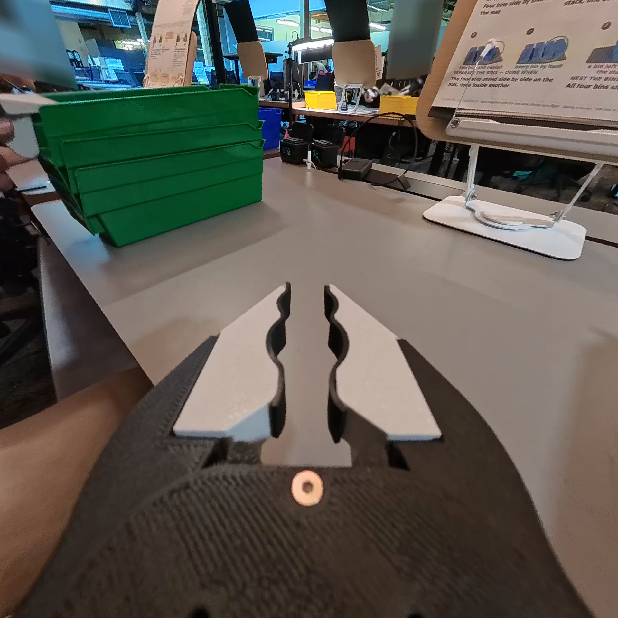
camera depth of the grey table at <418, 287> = 30.7 cm
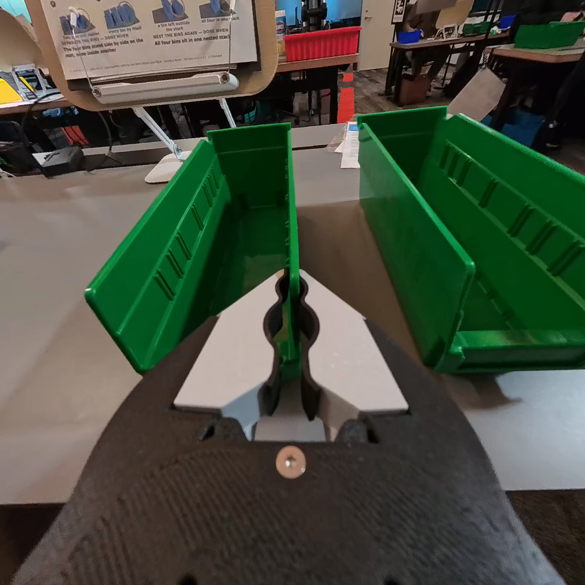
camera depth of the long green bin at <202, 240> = 23.4 cm
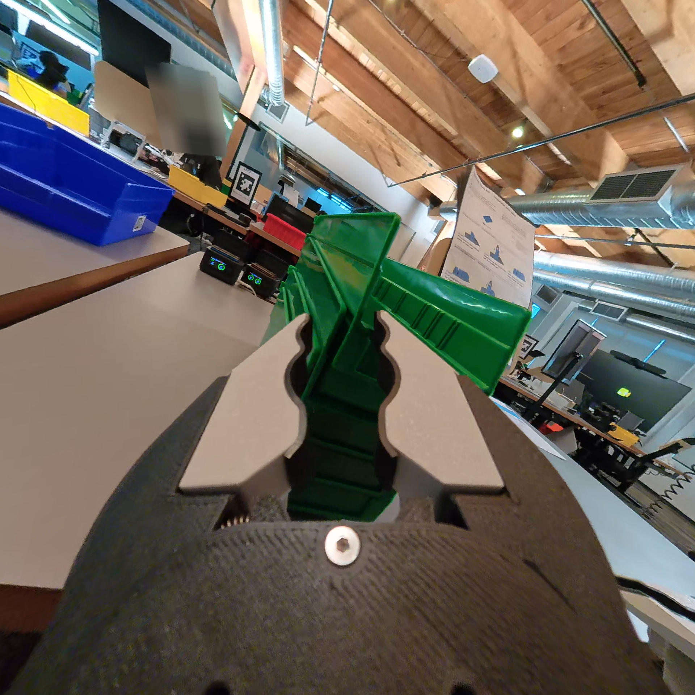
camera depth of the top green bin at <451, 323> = 22.1 cm
